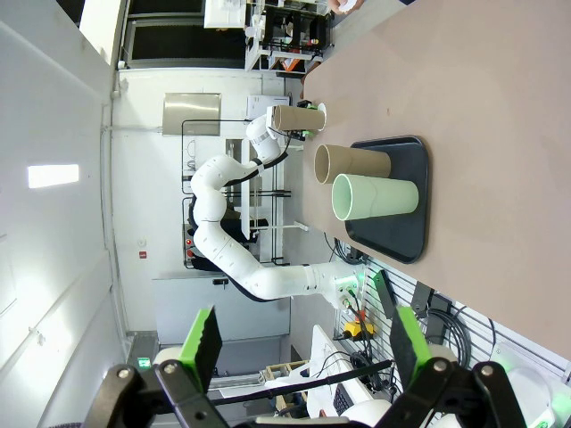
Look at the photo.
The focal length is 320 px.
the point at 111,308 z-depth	13 ft.
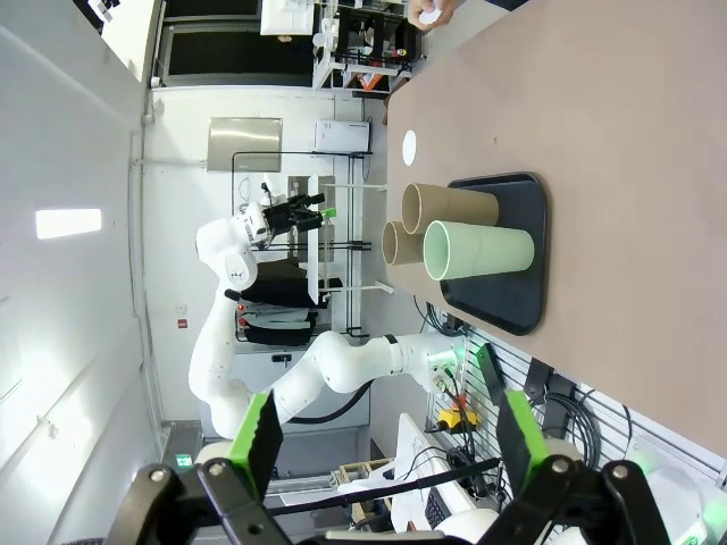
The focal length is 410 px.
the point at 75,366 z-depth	8 ft.
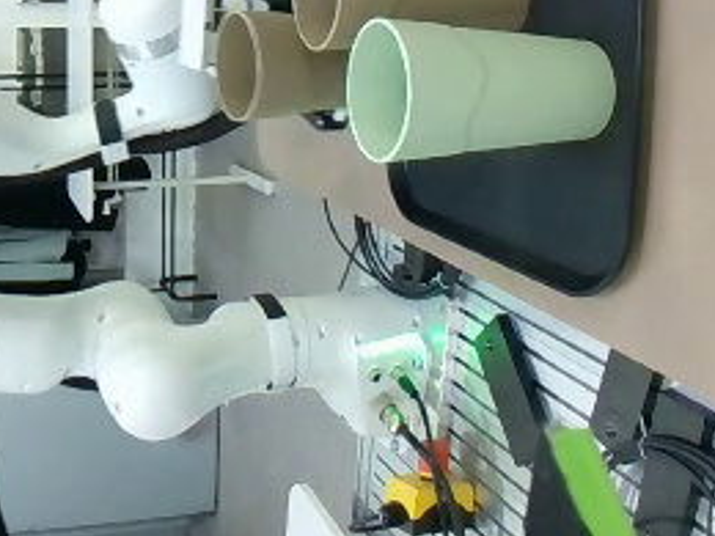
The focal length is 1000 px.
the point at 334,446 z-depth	11 ft.
